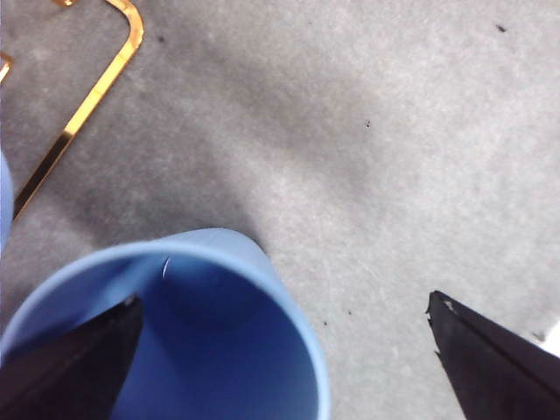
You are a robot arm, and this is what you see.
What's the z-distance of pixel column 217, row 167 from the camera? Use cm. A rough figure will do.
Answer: approximately 20 cm
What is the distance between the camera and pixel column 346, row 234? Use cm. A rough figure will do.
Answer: approximately 21 cm
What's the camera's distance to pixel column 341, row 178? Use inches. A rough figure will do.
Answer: approximately 8 in
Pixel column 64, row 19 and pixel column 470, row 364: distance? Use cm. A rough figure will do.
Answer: approximately 22 cm
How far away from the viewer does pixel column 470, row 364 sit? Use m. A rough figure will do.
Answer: approximately 0.10 m
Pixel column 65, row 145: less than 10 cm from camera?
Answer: no
